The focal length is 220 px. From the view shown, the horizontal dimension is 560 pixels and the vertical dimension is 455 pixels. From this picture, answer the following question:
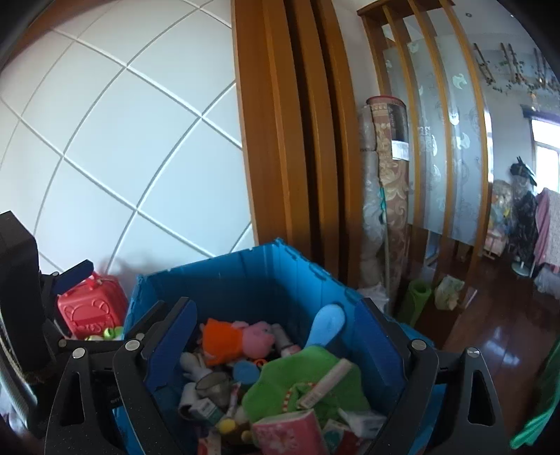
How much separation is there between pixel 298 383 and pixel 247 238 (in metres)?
0.668

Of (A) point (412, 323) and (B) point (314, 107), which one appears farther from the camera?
(A) point (412, 323)

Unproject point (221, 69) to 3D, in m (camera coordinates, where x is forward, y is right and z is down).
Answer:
(0.641, -0.216, -0.673)

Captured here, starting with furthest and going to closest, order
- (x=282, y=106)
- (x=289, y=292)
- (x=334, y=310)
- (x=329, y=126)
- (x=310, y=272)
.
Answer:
(x=329, y=126)
(x=282, y=106)
(x=289, y=292)
(x=310, y=272)
(x=334, y=310)

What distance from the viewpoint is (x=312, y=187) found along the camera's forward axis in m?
0.824

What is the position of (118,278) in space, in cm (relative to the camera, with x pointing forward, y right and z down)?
(70.9, -65.1, 16.2)

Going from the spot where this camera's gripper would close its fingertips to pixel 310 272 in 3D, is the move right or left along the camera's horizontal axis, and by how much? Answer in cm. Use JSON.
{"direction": "right", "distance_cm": 7.2}

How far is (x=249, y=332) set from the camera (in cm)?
51.5

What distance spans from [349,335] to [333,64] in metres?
0.975

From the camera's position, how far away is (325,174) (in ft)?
2.606

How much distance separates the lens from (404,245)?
1.038m

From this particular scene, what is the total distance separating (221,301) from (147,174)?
0.528 metres

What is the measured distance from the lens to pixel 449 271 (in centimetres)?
102.7

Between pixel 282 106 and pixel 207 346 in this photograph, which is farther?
pixel 282 106

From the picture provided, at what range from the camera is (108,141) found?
1.832ft

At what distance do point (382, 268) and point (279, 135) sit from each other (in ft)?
2.756

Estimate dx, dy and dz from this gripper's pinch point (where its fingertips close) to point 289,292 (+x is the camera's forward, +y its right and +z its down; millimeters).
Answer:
(426, 36, 103)

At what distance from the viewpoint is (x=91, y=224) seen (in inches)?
24.08

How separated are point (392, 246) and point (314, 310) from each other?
0.783 metres

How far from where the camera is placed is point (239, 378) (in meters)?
0.369

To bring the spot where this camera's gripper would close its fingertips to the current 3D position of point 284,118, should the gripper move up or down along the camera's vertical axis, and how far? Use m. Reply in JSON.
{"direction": "up", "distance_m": 0.452}

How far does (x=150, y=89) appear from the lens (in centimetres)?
56.3

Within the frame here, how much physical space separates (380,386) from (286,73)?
919 millimetres

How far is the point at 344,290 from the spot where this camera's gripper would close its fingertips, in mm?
258

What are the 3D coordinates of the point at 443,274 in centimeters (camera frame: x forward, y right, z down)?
(100.9, 102.5, 21.7)

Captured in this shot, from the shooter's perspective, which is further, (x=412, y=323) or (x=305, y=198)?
(x=412, y=323)

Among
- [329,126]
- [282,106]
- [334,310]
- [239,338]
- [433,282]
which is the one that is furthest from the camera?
[433,282]
